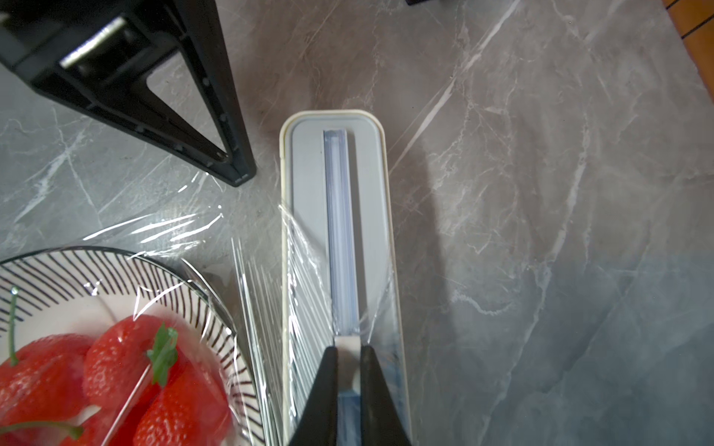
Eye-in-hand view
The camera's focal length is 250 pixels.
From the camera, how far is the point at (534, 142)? 0.204 metres
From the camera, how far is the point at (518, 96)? 0.213 metres
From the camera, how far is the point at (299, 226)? 0.120 metres
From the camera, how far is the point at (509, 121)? 0.207 metres
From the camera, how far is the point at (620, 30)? 0.235 metres
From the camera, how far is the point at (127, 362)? 0.118 metres
